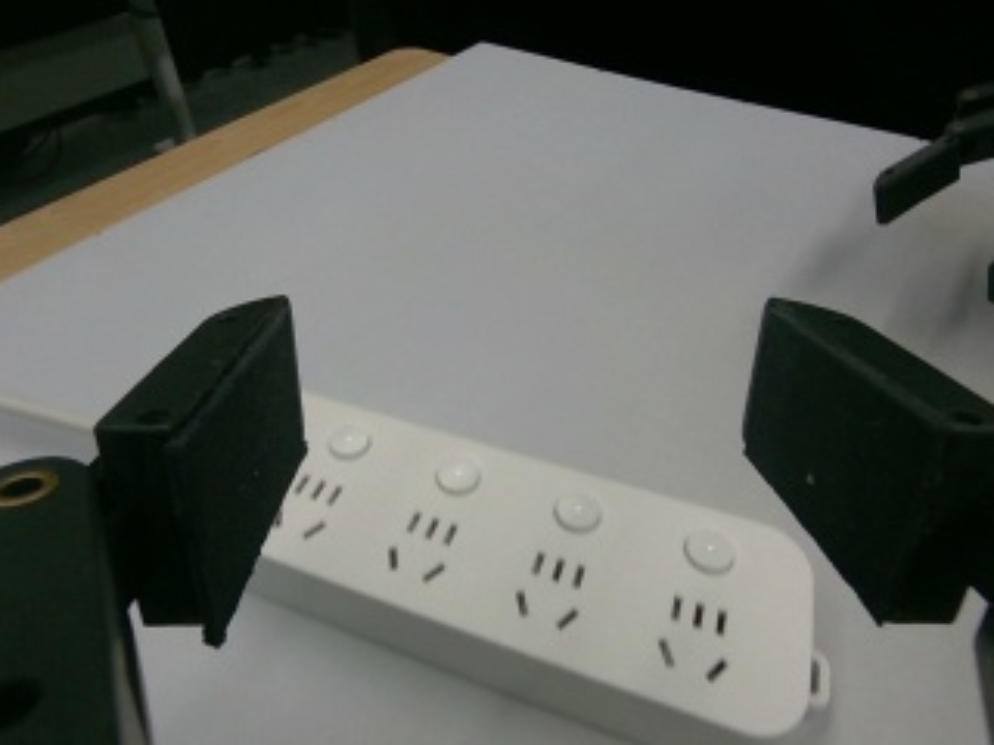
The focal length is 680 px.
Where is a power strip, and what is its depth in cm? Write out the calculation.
Pixel: (613, 600)
Edges: (522, 697), (585, 477)
Size in pixels = √((585 − 522)² + (697 − 477)²) = 229 px
Real size ≈ 7.3 cm
Depth = focal length × real size ÷ size in pixels = 680 × 7.3 ÷ 229 = 21.7 cm
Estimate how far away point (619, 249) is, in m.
0.39
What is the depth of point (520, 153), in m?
0.48
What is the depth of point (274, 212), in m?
0.43
